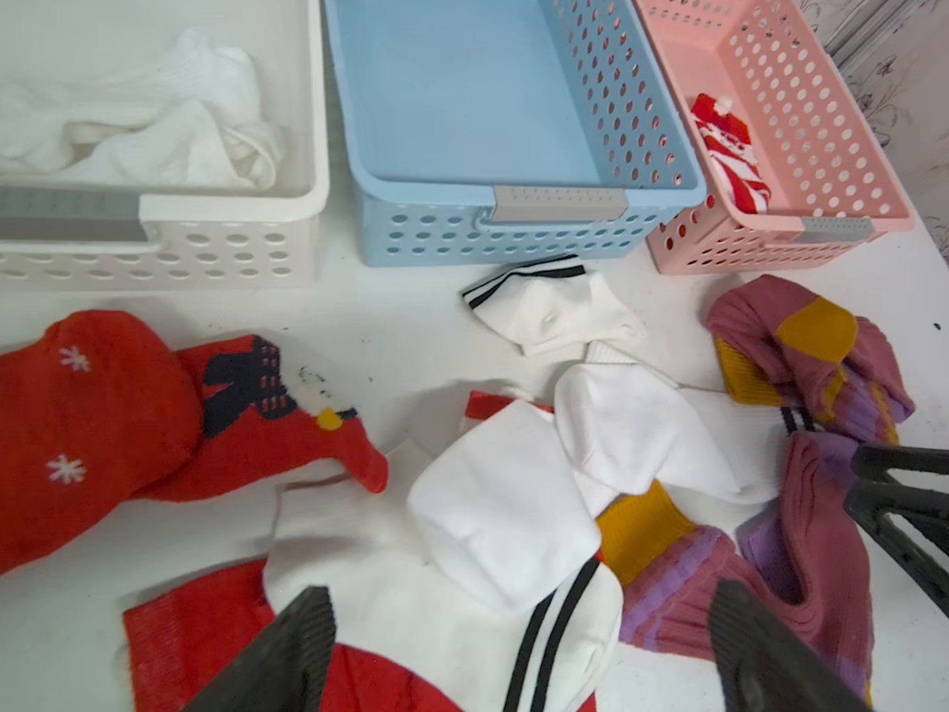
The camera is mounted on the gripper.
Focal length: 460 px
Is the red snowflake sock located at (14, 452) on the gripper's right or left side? I'd say left.
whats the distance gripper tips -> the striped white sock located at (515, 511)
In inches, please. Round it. About 5 inches straight-line.
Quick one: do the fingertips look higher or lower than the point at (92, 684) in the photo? The fingertips are higher in the photo.
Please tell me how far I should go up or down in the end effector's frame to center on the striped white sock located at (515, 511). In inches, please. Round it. Go 3 inches down.
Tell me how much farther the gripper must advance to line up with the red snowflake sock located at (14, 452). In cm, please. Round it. 8 centimeters in the pointing direction.
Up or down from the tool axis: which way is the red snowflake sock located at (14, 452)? Go down.
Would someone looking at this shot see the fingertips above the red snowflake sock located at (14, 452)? No.
